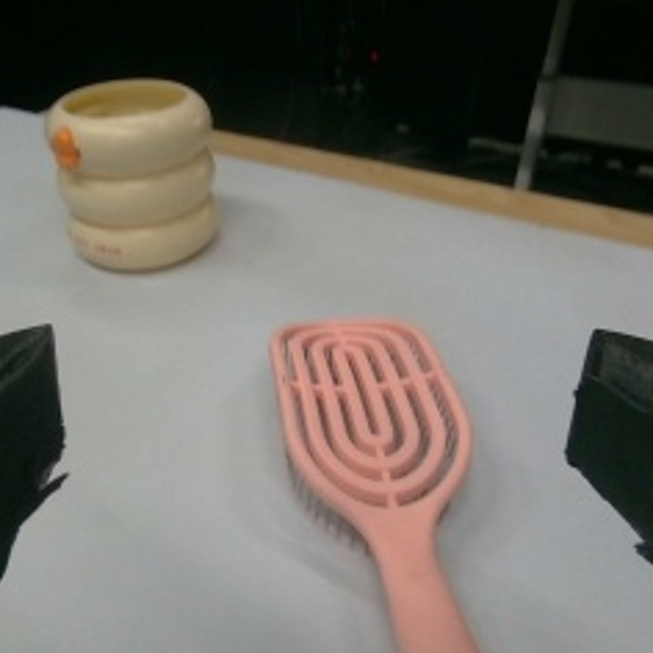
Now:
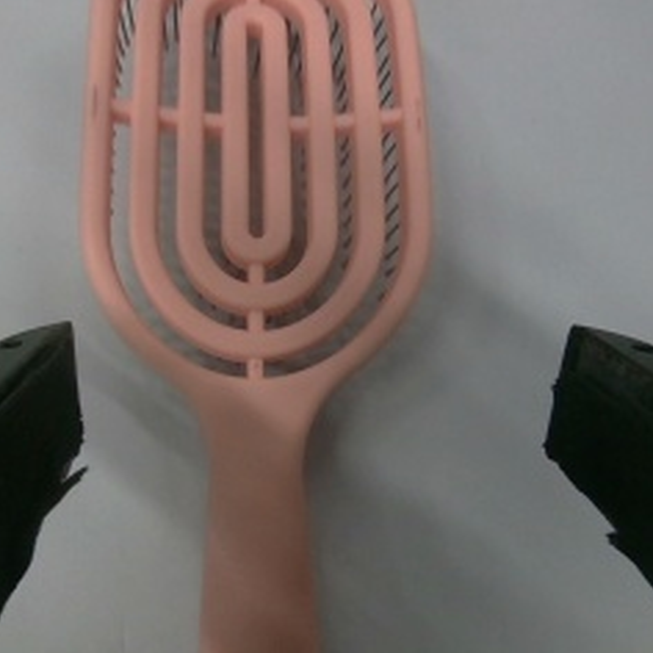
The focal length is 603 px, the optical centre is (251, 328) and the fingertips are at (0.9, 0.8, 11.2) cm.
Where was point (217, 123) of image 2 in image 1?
[341, 389]
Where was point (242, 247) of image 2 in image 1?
[368, 439]
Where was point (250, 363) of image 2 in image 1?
[388, 498]
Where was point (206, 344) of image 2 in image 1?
[361, 489]
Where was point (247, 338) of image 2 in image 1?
[384, 484]
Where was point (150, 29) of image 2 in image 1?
[299, 355]
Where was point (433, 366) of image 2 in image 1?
[501, 521]
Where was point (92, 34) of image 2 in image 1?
[274, 358]
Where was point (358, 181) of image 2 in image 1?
[423, 407]
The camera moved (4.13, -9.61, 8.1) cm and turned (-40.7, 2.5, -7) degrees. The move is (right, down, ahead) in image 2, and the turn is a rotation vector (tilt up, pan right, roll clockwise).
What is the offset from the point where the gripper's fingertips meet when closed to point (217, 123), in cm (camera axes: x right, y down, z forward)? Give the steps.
In image 1: (341, 389)
Lens distortion: small
Corrected for the turn = (341, 389) rotated by (40.7, -2.5, 7) degrees = (350, -78)
Shift in y = -78 - 123 = -201 px
Pixels from centre = -78 - 328 = -406 px
Depth = (focal length * move down - pixels from centre * move ahead) / shift = (603 * (-9.61) - (-406) * 8.1) / (-201) = (-5794.83 - (-3288.6)) / (-201) = -2506.23 / (-201) = 12.5 cm
Right of the camera = (x - centre x) * depth / focal length = (217 - 251) * 12.5 / 603 = -0.7 cm
Down from the camera = (y - centre y) * depth / focal length = (123 - 328) * 12.5 / 603 = -4.2 cm
From the fingertips = (right, down, depth) - fingertips = (-0.7, -4.2, 12.5) - (0.9, 0.8, 11.2) = (-1.6, -5.0, 1.3) cm
Would the fingertips close on that exact spot? no
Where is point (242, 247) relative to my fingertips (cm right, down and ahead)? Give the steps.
In image 1: (368, 439)
Lens distortion: small
Corrected for the turn = (368, 439) rotated by (40.7, -2.5, 7) degrees = (366, -7)
Shift in y = -7 - 247 = -254 px
Pixels from centre = -7 - 328 = -335 px
Depth = (focal length * move down - pixels from centre * move ahead) / shift = (603 * (-9.61) - (-335) * 8.1) / (-254) = (-5794.83 - (-2713.5)) / (-254) = -3081.33 / (-254) = 12.1 cm
Right of the camera = (x - centre x) * depth / focal length = (242 - 251) * 12.1 / 603 = -0.2 cm
Down from the camera = (y - centre y) * depth / focal length = (247 - 328) * 12.1 / 603 = -1.6 cm
From the fingertips = (right, down, depth) - fingertips = (-0.2, -1.6, 12.1) - (0.9, 0.8, 11.2) = (-1.1, -2.4, 0.9) cm
Would the fingertips close on that exact spot? no
